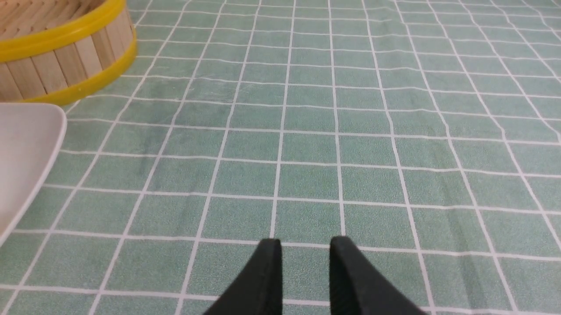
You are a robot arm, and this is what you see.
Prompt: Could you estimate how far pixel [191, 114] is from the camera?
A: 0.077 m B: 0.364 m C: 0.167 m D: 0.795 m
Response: B: 0.364 m

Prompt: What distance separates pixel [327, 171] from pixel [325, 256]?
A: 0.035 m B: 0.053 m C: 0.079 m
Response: C: 0.079 m

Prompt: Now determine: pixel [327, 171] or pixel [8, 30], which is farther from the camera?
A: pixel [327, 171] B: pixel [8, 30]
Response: B: pixel [8, 30]

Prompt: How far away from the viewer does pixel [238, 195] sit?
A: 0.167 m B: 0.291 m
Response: B: 0.291 m

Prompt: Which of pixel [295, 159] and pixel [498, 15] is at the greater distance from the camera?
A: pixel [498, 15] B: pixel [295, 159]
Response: A: pixel [498, 15]

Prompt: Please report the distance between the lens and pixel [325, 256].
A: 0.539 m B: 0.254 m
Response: B: 0.254 m

